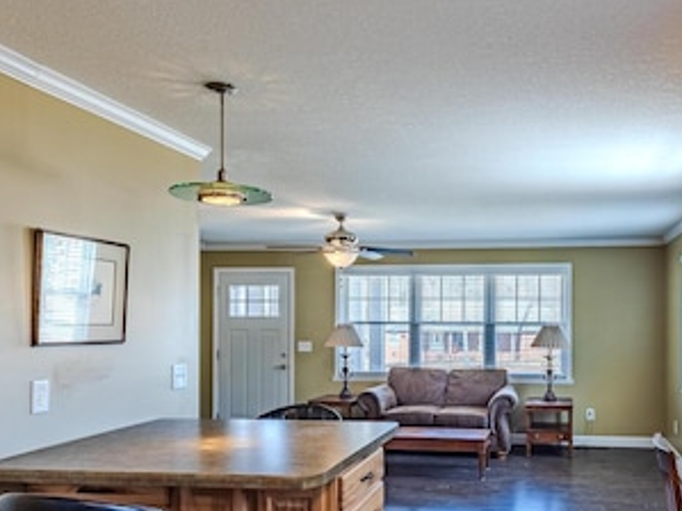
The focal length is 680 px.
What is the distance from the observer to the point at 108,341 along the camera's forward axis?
125 inches

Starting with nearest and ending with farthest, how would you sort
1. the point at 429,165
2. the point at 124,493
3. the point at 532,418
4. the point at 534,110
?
the point at 124,493 → the point at 534,110 → the point at 429,165 → the point at 532,418

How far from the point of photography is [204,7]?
226 cm

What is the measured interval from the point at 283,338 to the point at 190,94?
18.6ft

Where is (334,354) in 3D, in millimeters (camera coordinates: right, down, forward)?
(-40, 1208, 8234)

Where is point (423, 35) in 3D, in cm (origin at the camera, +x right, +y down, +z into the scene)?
(29, -72, 232)

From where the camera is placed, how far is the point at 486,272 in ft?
25.6

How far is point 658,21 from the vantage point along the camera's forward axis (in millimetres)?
2083

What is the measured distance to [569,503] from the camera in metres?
4.86

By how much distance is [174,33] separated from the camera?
246 centimetres

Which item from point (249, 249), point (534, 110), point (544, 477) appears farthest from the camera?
point (249, 249)

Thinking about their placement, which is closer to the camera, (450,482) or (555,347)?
(450,482)

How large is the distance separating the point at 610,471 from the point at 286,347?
4150mm

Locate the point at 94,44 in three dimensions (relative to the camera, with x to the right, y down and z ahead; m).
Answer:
(-0.81, -0.70, 2.61)

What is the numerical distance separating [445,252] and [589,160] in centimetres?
420

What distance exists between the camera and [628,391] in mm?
7041

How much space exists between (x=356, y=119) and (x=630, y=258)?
5.02 meters

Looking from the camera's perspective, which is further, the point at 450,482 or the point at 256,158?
the point at 450,482

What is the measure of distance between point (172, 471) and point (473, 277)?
5931 millimetres

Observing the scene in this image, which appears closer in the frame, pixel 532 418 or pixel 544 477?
pixel 544 477

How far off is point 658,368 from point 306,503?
19.4 ft

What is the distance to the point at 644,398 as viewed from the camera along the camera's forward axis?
22.9 feet

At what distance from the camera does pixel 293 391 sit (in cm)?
836
